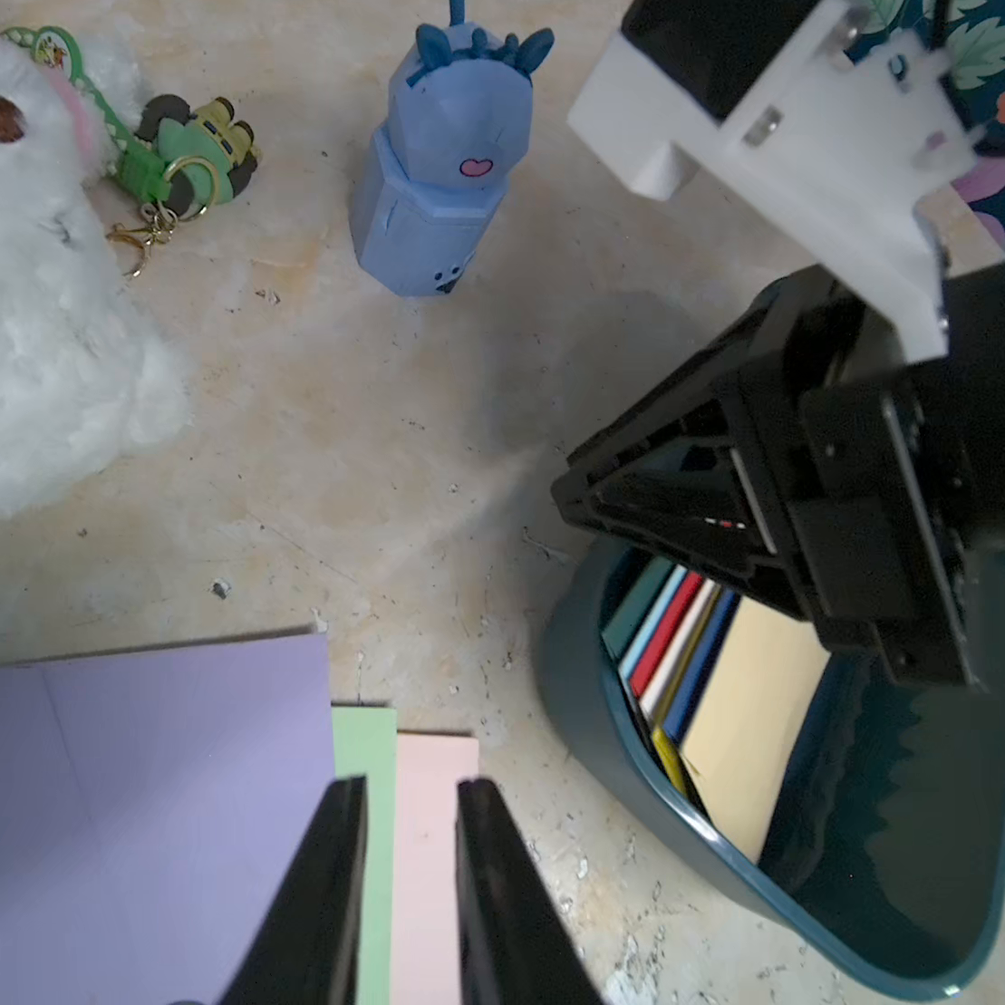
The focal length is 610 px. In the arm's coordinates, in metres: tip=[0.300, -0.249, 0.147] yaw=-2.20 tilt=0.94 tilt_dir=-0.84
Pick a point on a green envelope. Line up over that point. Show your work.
Green envelope: at (358, 750)
Where the gripper would land: (314, 788)
Offset right in the image ≈ 0.015 m
Offset up in the image ≈ 0.011 m
Image right, in the arm's axes = (cos(yaw), sin(yaw)) = (cos(-2.20), sin(-2.20)) = (-0.589, -0.808)
Image up, in the arm's axes = (-sin(yaw), cos(yaw)) = (0.808, -0.589)
Move = offset right * image right + offset up * image up = 0.015 * (-0.589, -0.808) + 0.011 * (0.808, -0.589) = (0.000, -0.019) m
Goal = tip + move = (0.300, -0.249) + (0.000, -0.019) = (0.300, -0.268) m
Distance to move = sqrt(0.000^2 + (-0.019)^2) = 0.019 m
Lined up before the move (within 0.02 m)? 0.019 < 0.02, so yes
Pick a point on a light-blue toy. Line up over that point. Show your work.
Light-blue toy: at (441, 163)
Where the gripper would land: (314, 788)
Offset right in the image ≈ 0.024 m
Offset up in the image ≈ 0.204 m
Image right, in the arm's axes = (cos(yaw), sin(yaw)) = (cos(-2.20), sin(-2.20)) = (-0.589, -0.808)
Image up, in the arm's axes = (-sin(yaw), cos(yaw)) = (0.808, -0.589)
Move = offset right * image right + offset up * image up = 0.024 * (-0.589, -0.808) + 0.204 * (0.808, -0.589) = (0.151, -0.140) m
Goal = tip + move = (0.300, -0.249) + (0.151, -0.140) = (0.451, -0.389) m
Distance to move = sqrt(0.151^2 + (-0.140)^2) = 0.206 m
Lined up before the move (within 0.02 m)? 0.206 >= 0.02, so no
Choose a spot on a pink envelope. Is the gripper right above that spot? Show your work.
Pink envelope: at (430, 820)
Where the gripper would land: (314, 788)
Offset right in the image ≈ 0.043 m
Offset up in the image ≈ -0.010 m
Image right, in the arm's axes = (cos(yaw), sin(yaw)) = (cos(-2.20), sin(-2.20)) = (-0.589, -0.808)
Image up, in the arm's axes = (-sin(yaw), cos(yaw)) = (0.808, -0.589)
Move = offset right * image right + offset up * image up = 0.043 * (-0.589, -0.808) + (-0.010) * (0.808, -0.589) = (-0.033, -0.029) m
Goal = tip + move = (0.300, -0.249) + (-0.033, -0.029) = (0.267, -0.278) m
Distance to move = sqrt((-0.033)^2 + (-0.029)^2) = 0.044 m
Lined up (within 0.02 m)? 0.044 >= 0.02, so no
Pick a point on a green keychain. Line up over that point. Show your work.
Green keychain: at (180, 147)
Where the gripper would land: (314, 788)
Offset right in the image ≈ -0.078 m
Offset up in the image ≈ 0.233 m
Image right, in the arm's axes = (cos(yaw), sin(yaw)) = (cos(-2.20), sin(-2.20)) = (-0.589, -0.808)
Image up, in the arm's axes = (-sin(yaw), cos(yaw)) = (0.808, -0.589)
Move = offset right * image right + offset up * image up = -0.078 * (-0.589, -0.808) + 0.233 * (0.808, -0.589) = (0.234, -0.074) m
Goal = tip + move = (0.300, -0.249) + (0.234, -0.074) = (0.534, -0.323) m
Distance to move = sqrt(0.234^2 + (-0.074)^2) = 0.245 m
Lined up before the move (within 0.02 m)? 0.245 >= 0.02, so no
